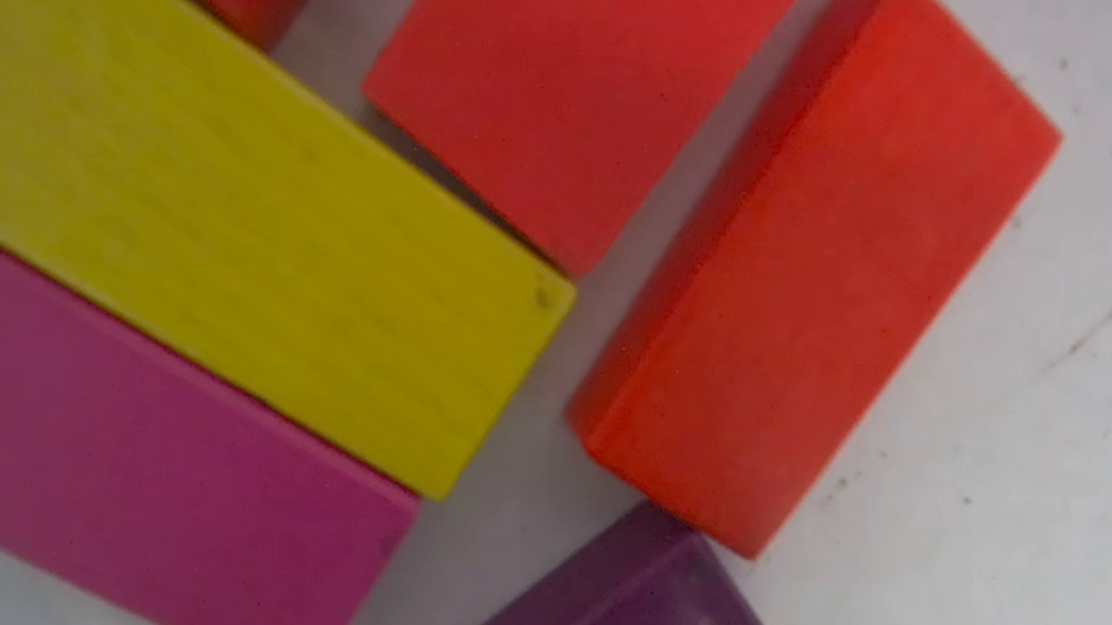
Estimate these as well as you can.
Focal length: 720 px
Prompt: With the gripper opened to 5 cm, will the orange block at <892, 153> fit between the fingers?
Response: Yes.

